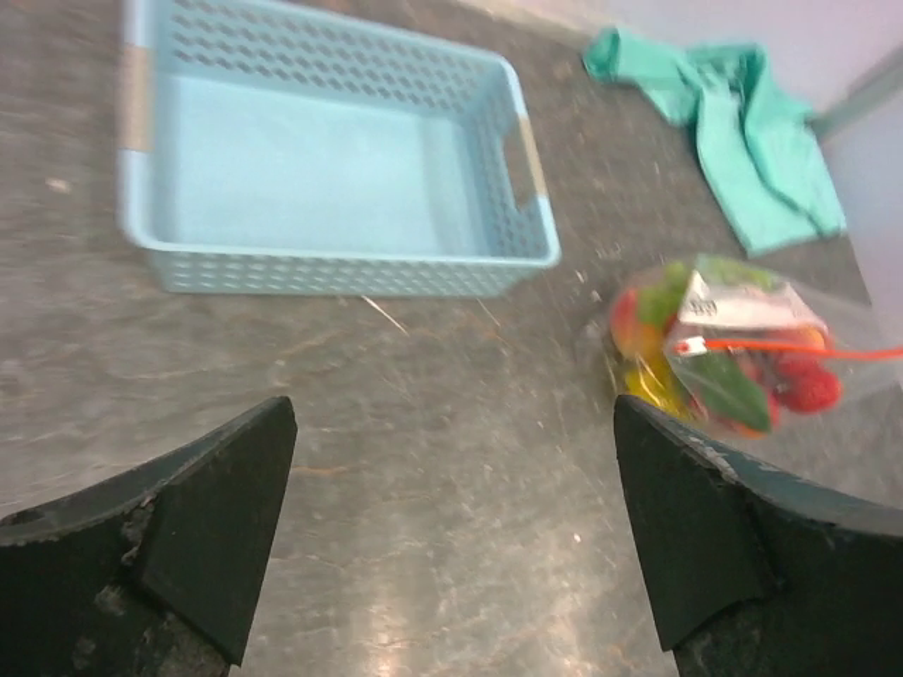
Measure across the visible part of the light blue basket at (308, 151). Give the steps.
True size ~ 29.9 cm
Edge pixels: (121, 145), (536, 151)
Size in pixels = sqrt((536 - 121)**2 + (151 - 145)**2) = 415 px
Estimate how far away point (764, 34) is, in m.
0.750
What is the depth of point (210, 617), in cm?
9.9
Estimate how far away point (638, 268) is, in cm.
59.1
